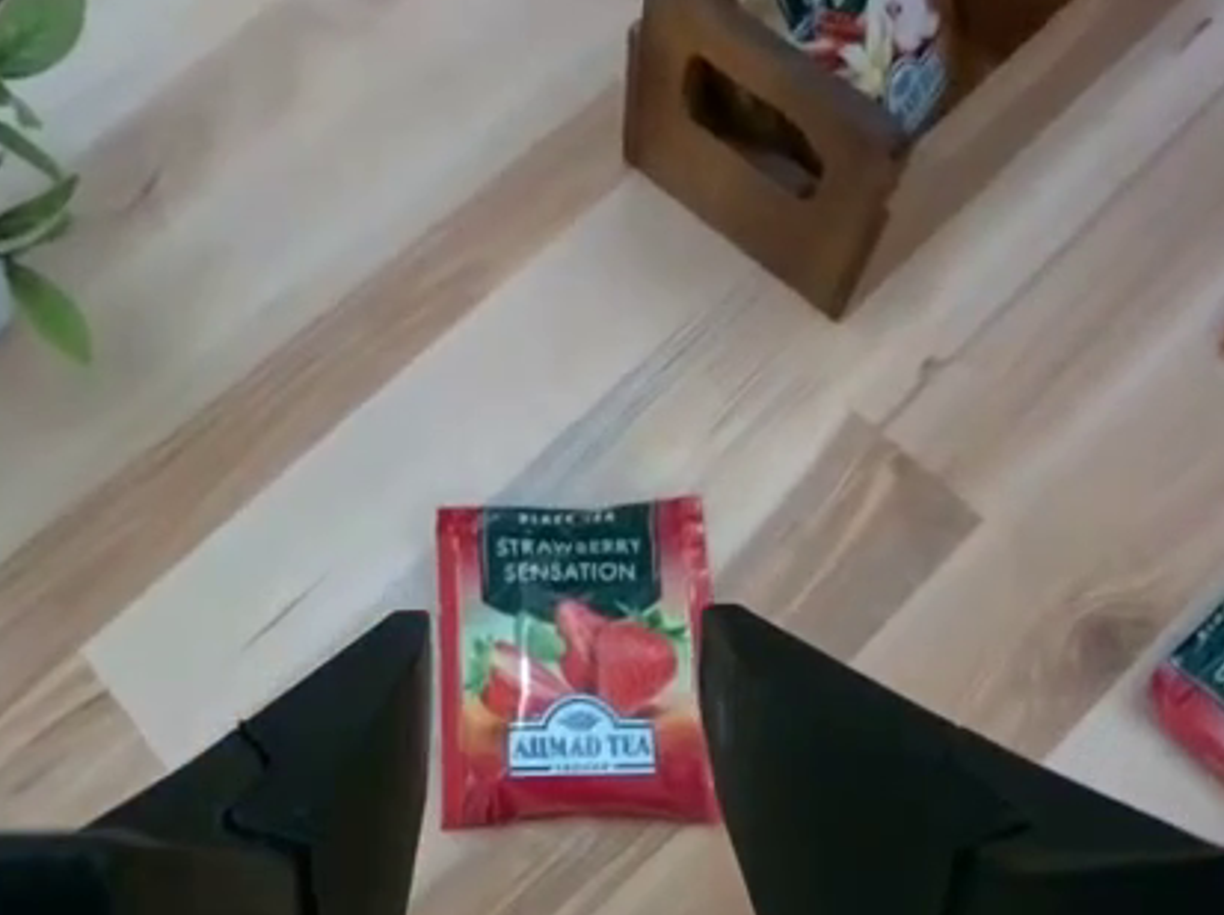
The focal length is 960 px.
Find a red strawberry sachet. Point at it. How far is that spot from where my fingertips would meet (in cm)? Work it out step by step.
Where the fingertips would meet: at (572, 656), depth ~ 11.0 cm
Red strawberry sachet: at (573, 667), depth ~ 22.1 cm
Forward = object depth - fingertip depth = 22.1 - 11.0 = 11.1 cm
Right of the fingertips ~ 1.1 cm
Down from the fingertips ~ 2.2 cm
Distance = sqrt(forward**2 + right**2 + down**2) = sqrt(11.1**2 + 1.1**2 + 2.2**2) = 11.4 cm
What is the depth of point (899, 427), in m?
0.237
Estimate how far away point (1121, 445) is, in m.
0.229
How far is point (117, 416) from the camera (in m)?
0.262
